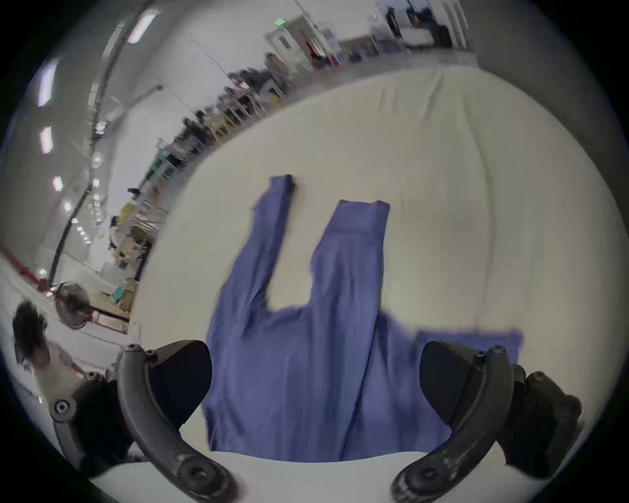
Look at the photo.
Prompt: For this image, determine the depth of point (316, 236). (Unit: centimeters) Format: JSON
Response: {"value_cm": 28.9}

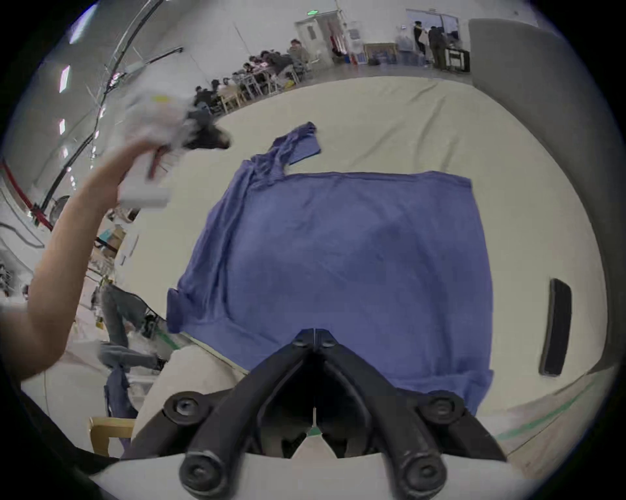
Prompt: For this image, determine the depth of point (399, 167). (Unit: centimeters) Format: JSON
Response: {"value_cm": 32.1}

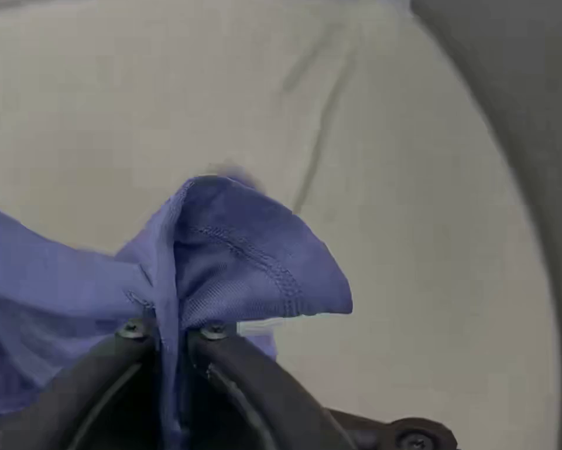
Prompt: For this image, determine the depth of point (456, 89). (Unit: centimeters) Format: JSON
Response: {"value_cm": 76.5}

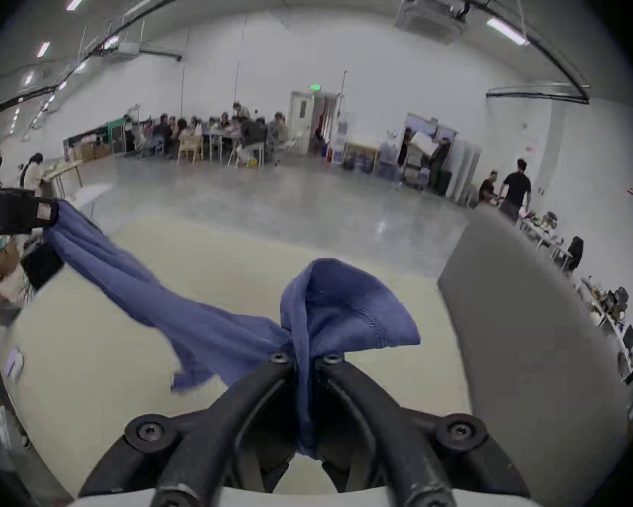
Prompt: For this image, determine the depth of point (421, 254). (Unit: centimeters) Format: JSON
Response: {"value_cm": 236.1}

